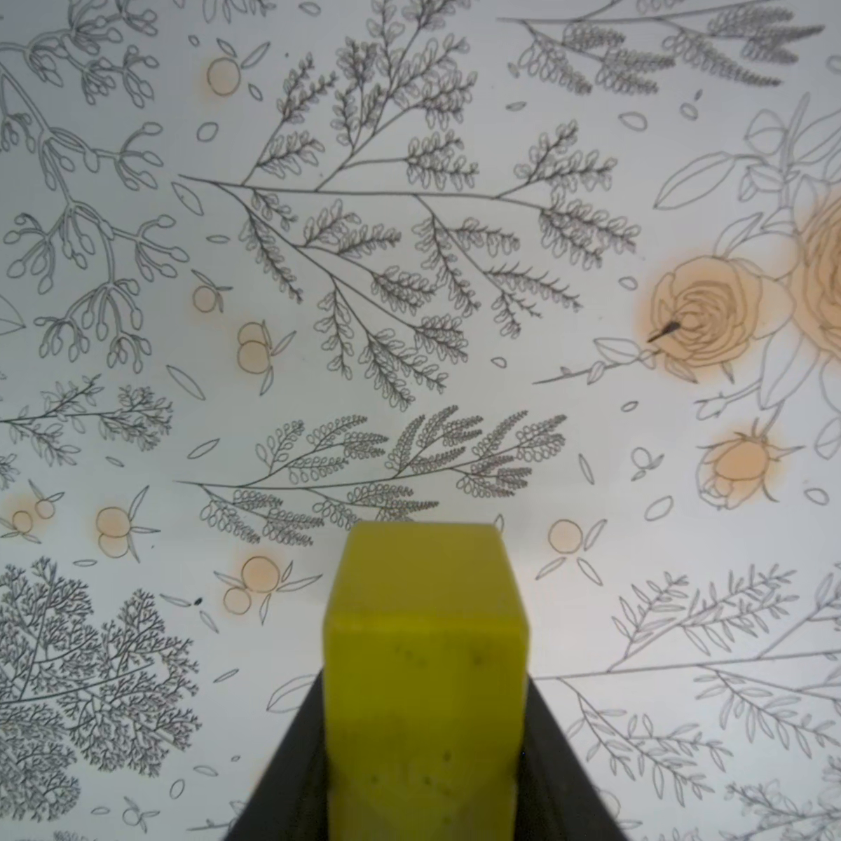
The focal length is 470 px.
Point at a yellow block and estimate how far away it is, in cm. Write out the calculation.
Pixel: (423, 623)
Endpoints: (324, 681), (525, 681)
Apparent span = 525 - 324 = 201 px
True span ≈ 3.0 cm
Distance = focal length × true span / apparent span = 470 × 3.0 / 201 = 7.0 cm
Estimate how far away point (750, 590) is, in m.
0.128
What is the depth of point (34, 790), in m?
0.159
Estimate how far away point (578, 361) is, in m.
0.126
